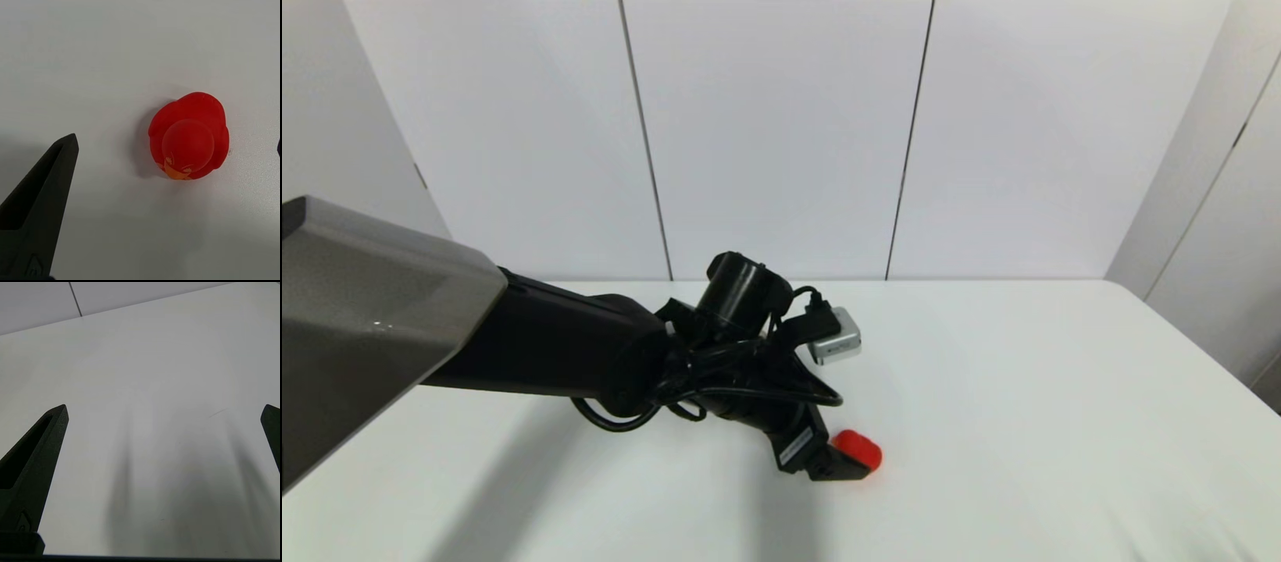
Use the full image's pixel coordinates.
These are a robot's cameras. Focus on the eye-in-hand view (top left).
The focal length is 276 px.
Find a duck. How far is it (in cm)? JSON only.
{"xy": [188, 135], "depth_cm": 13.0}
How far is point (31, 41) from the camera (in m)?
0.180
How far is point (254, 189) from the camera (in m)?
0.171
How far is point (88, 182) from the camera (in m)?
0.169
